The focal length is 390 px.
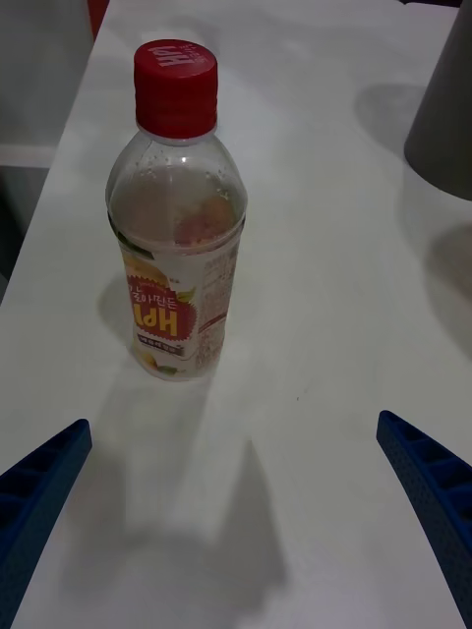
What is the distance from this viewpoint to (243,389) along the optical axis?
0.287m

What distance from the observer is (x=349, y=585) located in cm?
22.7

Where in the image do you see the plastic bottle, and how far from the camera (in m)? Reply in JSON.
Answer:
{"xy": [177, 237], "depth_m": 0.163}

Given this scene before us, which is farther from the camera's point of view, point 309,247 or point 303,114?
point 303,114

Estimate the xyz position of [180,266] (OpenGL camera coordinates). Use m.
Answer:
(-0.023, 0.023, -0.176)

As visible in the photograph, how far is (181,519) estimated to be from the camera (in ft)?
0.765

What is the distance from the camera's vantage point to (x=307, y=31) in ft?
2.240

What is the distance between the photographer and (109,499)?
0.768 ft

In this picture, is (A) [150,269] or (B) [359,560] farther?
(B) [359,560]

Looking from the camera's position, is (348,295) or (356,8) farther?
(356,8)

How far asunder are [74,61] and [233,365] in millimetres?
1023

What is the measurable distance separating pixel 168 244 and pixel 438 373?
0.264 meters

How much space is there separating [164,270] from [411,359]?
24.0cm

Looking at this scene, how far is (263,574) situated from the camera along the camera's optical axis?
0.732ft

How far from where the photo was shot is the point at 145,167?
152mm

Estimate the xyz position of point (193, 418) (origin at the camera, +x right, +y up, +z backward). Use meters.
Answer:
(-0.027, -0.070, -0.270)

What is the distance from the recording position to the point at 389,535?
245 millimetres

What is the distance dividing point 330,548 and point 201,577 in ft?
0.265
